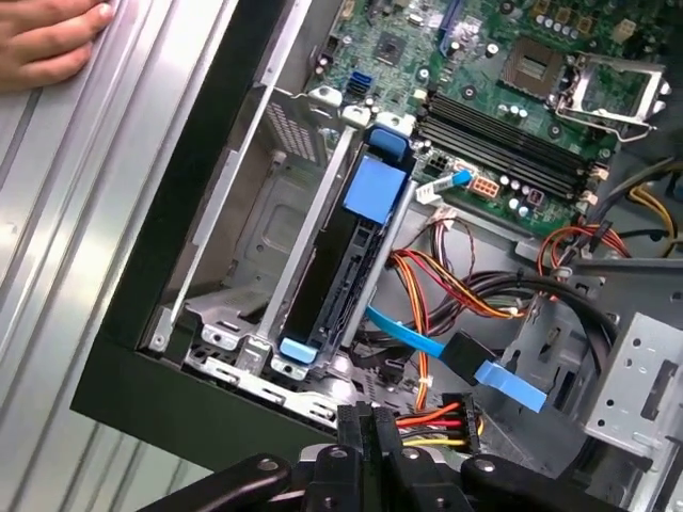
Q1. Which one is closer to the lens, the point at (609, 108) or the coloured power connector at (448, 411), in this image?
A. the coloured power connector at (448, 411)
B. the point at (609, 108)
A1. A. the coloured power connector at (448, 411)

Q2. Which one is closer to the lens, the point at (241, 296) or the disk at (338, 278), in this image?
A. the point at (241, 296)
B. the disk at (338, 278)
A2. B. the disk at (338, 278)

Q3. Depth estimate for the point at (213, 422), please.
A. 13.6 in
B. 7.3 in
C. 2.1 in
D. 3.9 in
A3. B. 7.3 in

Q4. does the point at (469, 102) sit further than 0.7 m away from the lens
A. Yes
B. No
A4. B. No

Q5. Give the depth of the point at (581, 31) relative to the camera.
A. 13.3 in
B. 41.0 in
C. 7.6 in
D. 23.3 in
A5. A. 13.3 in

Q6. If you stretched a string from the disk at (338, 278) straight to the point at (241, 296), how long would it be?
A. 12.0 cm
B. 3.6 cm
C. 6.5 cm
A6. A. 12.0 cm

